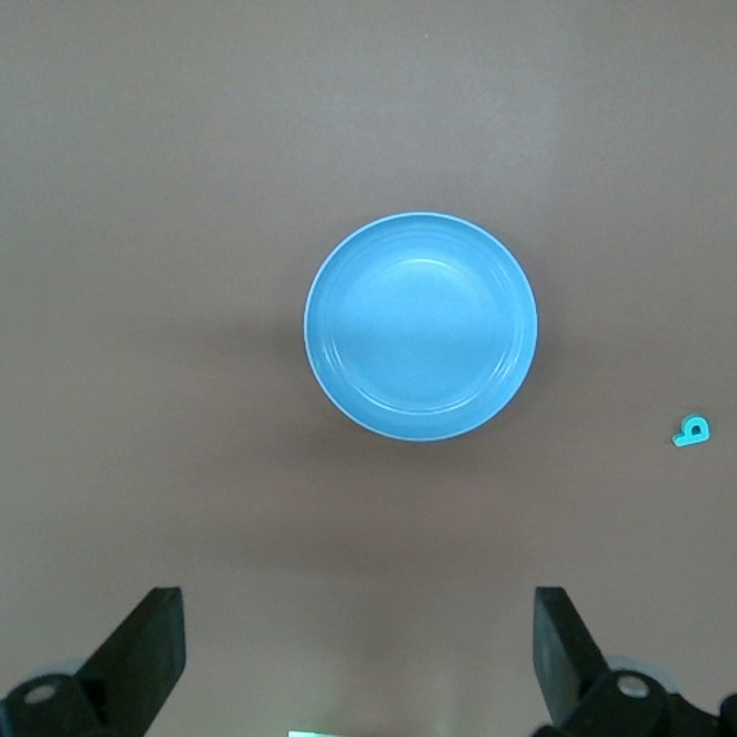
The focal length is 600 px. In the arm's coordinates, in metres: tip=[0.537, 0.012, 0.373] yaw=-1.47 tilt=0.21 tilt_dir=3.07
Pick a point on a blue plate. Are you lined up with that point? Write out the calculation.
Blue plate: pixel (421, 307)
Where the gripper would land: (400, 323)
Gap right in the image ≈ 0.018 m
Gap up in the image ≈ 0.013 m
Image right, in the arm's axes = (cos(yaw), sin(yaw)) = (cos(-1.47), sin(-1.47)) = (0.101, -0.995)
Image up, in the arm's axes = (-sin(yaw), cos(yaw)) = (0.995, 0.101)
Move = gap right · image right + gap up · image up = 0.018 · (0.101, -0.995) + 0.013 · (0.995, 0.101) = (0.015, -0.017) m
Target = tip + move = (0.537, 0.012) + (0.015, -0.017) = (0.552, -0.005) m
Length of the move = √(0.015² + (-0.017)²) = 0.023 m
Lined up (within 0.02 m)? 0.023 ≥ 0.02, so no
